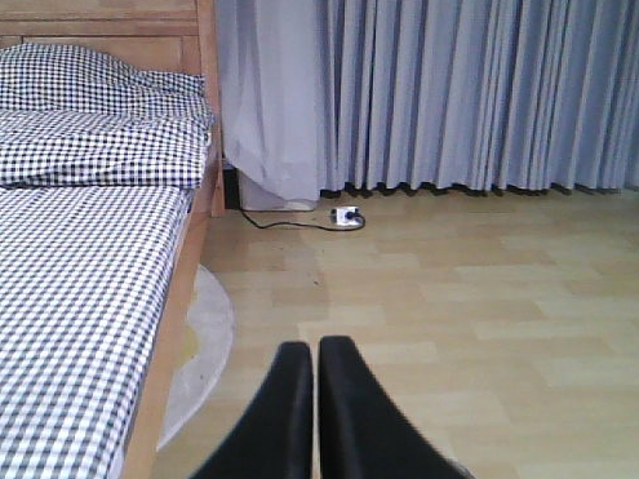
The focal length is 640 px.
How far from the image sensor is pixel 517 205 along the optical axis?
284.0 centimetres

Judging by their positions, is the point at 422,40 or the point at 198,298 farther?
the point at 422,40

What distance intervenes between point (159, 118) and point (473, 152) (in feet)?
4.982

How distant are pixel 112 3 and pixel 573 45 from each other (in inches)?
73.56

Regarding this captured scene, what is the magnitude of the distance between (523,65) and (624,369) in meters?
1.457

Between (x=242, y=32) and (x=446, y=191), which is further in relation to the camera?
(x=446, y=191)

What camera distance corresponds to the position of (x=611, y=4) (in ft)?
8.754

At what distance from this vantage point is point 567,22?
2.662m

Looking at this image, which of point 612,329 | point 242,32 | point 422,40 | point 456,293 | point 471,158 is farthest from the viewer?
point 471,158

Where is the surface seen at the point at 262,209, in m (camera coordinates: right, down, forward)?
(-0.241, -0.127, 2.722)

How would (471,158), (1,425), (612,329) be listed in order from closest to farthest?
1. (1,425)
2. (612,329)
3. (471,158)

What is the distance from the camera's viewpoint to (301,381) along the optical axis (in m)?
0.100

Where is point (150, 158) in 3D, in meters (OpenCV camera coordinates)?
(-0.426, -0.205, 1.606)

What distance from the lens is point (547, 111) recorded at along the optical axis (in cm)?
280.2

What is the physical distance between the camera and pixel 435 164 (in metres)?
2.913

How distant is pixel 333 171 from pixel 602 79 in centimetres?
122.1

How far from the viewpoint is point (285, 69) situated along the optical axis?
2.542 metres

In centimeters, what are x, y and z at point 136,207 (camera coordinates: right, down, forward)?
(-41.6, -7.3, 145.1)

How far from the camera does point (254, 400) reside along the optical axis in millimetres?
94

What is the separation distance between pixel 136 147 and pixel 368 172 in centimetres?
139.9

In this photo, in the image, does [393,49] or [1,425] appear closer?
[1,425]

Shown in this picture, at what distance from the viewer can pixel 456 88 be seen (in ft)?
8.985

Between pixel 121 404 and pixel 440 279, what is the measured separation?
149.4cm
